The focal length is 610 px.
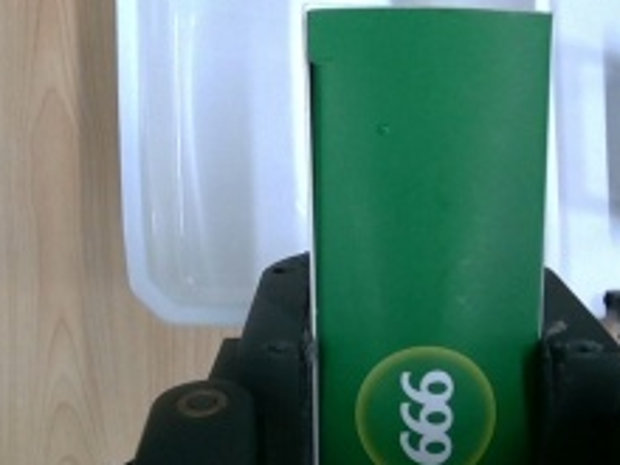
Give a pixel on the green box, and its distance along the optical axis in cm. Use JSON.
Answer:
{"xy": [429, 218], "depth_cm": 7.6}

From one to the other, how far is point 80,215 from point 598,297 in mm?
310

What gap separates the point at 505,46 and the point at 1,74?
0.340 metres

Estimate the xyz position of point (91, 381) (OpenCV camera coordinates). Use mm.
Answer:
(-120, 83, 341)

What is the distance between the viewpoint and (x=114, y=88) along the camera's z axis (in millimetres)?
358

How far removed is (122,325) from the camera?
1.138ft

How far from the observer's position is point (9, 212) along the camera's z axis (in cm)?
34.3

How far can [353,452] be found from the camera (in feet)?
0.260

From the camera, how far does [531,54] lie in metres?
0.074

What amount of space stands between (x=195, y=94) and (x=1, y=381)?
190 mm

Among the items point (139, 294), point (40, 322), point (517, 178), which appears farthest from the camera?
point (40, 322)

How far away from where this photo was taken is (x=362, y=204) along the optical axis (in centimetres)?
7.7

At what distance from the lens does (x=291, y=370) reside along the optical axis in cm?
7.5

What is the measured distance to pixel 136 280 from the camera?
0.742 ft

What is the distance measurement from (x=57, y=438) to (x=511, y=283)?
0.324 meters

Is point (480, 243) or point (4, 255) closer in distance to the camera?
point (480, 243)

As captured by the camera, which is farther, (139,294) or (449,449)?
(139,294)

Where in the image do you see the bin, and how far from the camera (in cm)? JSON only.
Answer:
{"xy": [209, 116], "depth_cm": 36.3}

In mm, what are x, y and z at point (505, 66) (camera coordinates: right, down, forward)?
(24, -20, 74)
